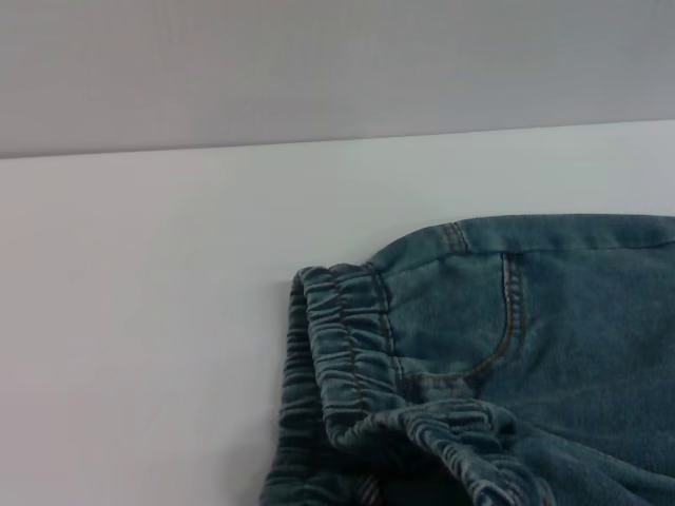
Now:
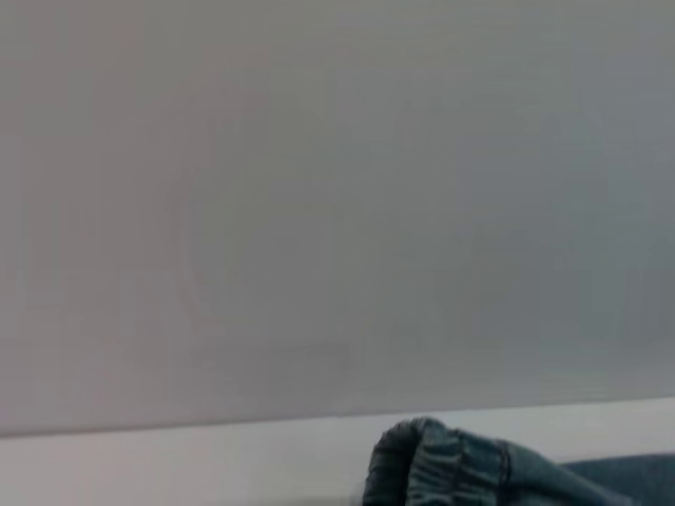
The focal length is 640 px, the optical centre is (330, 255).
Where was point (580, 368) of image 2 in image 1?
[577, 87]
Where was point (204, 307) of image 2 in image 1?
[223, 29]
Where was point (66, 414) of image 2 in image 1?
[112, 134]
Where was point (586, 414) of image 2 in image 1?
[578, 132]
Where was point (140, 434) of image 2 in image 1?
[178, 152]
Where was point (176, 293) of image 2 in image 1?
[196, 15]
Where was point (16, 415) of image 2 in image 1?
[68, 135]
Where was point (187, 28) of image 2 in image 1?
out of view
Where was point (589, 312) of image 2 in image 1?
[589, 29]
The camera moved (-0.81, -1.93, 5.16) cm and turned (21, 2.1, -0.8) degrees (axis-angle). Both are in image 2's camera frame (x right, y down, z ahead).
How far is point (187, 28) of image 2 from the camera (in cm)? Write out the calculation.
Match in image 1: out of view, so can't triangulate
Depth ≈ 28.6 cm
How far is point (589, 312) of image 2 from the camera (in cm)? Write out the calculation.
Match in image 1: (589, 29)
Lens distortion: small
With the camera's turn undone = (589, 29) rotated by (-21, -2.1, 0.8) degrees = (550, 277)
Parallax in x = 550 − 589 = -39 px
Pixels from centre = 550 − 330 = 220 px
Depth = (focal length × move right − pixels from centre × move ahead) / parallax = (640 × (-0.81) − 220 × 5.16) / (-39) = (-518.4 − 1135.2) / (-39) = -1653.6 / (-39) = 42.4 cm
